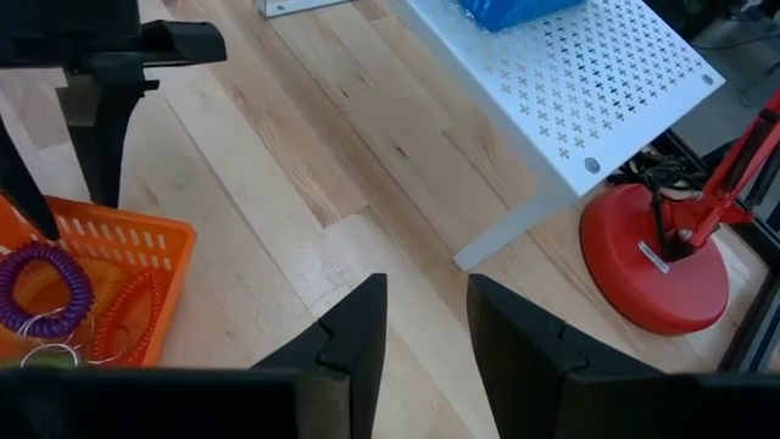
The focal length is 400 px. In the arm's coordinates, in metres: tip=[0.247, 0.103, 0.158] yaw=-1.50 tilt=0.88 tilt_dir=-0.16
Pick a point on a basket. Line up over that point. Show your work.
Basket: at (122, 232)
Going straight down, the gripper lands at: (335, 370)
Offset right in the image ~ -0.129 m
Offset up in the image ~ 0.060 m
Image right, in the arm's axes = (cos(yaw), sin(yaw)) = (cos(-1.50), sin(-1.50)) = (0.071, -0.997)
Image up, in the arm's axes = (-sin(yaw), cos(yaw)) = (0.997, 0.071)
Move = offset right * image right + offset up * image up = -0.129 * (0.071, -0.997) + 0.060 * (0.997, 0.071) = (0.051, 0.133) m
New position = tip + move = (0.247, 0.103) + (0.051, 0.133) = (0.298, 0.236) m
Length of the move = sqrt(0.051**2 + 0.133**2) = 0.142 m
Lined up to begin with (within 0.02 m)? 0.142 >= 0.02, so no
